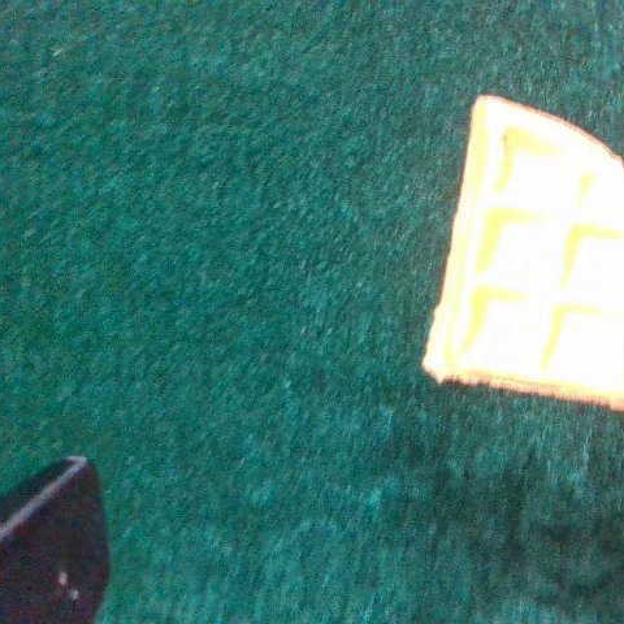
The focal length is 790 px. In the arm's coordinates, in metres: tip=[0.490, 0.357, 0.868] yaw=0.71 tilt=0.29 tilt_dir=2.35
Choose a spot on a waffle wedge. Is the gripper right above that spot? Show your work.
Waffle wedge: pixel (570, 278)
Going straight down, the gripper lands at: (420, 357)
Gap right in the image ≈ 0.043 m
Gap up in the image ≈ 0.027 m
Image right, in the arm's axes = (cos(yaw), sin(yaw)) = (cos(0.71), sin(0.71)) = (0.758, 0.652)
Image up, in the arm's axes = (-sin(yaw), cos(yaw)) = (-0.652, 0.758)
Move = gap right × image right + gap up × image up = 0.043 × (0.758, 0.652) + 0.027 × (-0.652, 0.758) = (0.015, 0.049) m
Target = tip + move = (0.490, 0.357) + (0.015, 0.049) = (0.505, 0.406) m
Length of the move = √(0.015² + 0.049²) = 0.051 m
Lined up (within 0.02 m)? 0.051 ≥ 0.02, so no
